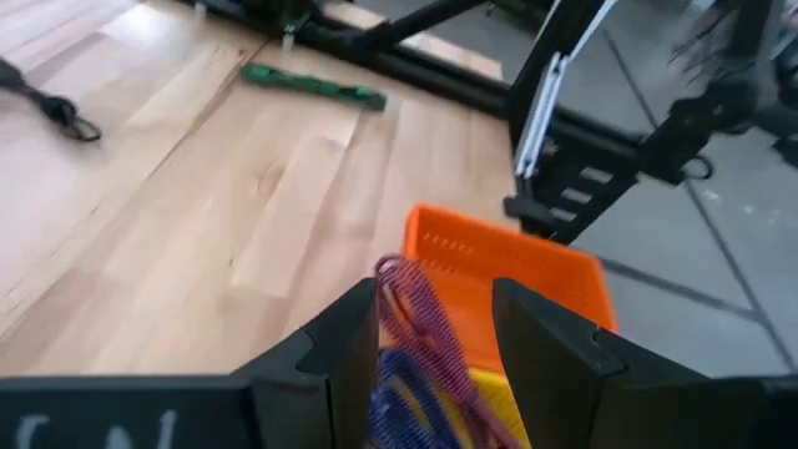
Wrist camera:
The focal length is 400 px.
- What's the range from the camera to the orange bin at (469, 253) in cm?
= 31.4
- How far the fingers are from the black strap at (59, 110) in cm?
= 36.2
- left or right for the orange bin at (469, 253)
= right
